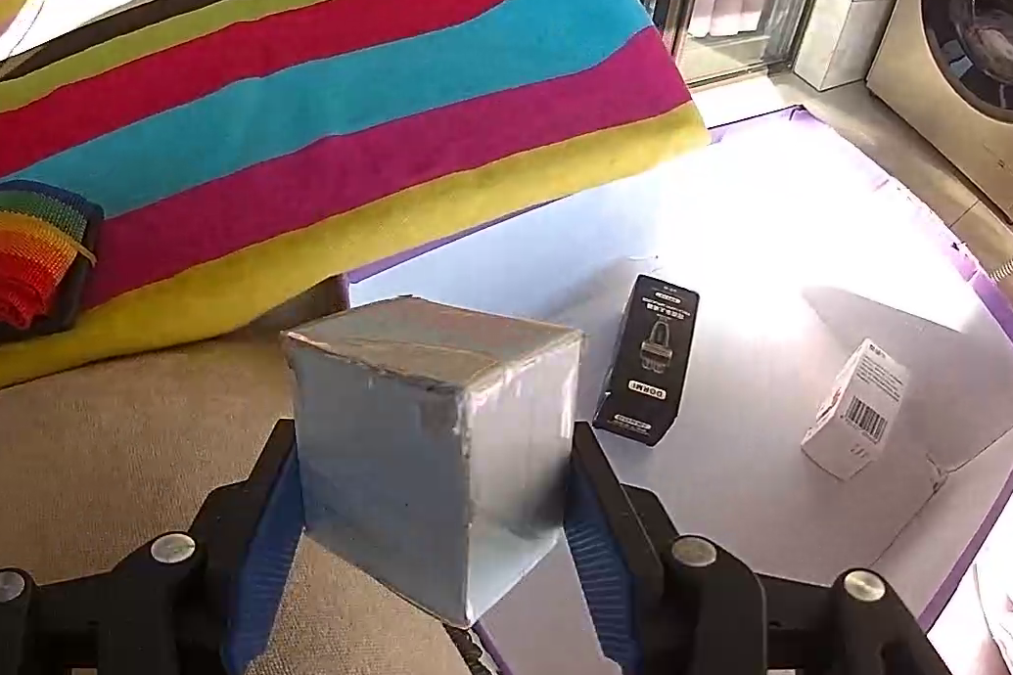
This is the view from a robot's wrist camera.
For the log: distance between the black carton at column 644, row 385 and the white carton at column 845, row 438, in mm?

125

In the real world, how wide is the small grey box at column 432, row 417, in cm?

4.6

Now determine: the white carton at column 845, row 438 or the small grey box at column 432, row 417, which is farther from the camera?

white carton

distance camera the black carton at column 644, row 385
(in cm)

28.6

